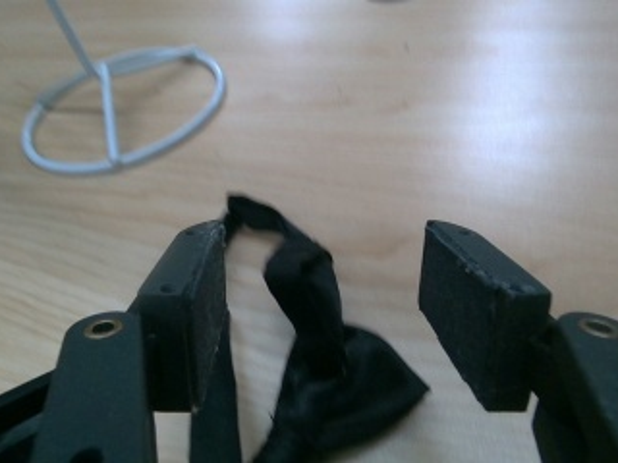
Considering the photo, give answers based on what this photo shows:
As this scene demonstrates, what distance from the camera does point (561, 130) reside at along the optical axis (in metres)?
0.211

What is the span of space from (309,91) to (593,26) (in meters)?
0.182

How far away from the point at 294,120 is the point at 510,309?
19.1 cm

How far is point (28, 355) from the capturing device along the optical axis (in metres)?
0.163

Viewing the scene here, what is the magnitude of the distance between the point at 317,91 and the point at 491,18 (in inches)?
5.42

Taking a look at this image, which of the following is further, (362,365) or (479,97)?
(479,97)

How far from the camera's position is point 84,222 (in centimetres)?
20.9

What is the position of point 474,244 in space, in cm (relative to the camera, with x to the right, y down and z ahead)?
(3.6, 0.3, 9.3)

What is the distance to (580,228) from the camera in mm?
173

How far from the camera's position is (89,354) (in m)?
0.061

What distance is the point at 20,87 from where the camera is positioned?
12.33 inches

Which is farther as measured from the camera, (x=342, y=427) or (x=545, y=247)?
(x=545, y=247)

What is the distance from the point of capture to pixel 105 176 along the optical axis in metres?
0.231

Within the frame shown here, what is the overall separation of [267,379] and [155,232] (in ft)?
0.309

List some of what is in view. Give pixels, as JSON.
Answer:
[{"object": "black bow tie", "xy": [337, 371]}]

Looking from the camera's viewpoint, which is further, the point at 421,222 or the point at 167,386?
the point at 421,222

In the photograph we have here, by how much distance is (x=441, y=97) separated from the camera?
24.0 cm

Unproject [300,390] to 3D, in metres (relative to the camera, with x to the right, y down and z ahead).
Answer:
(-0.003, 0.049, 0.129)
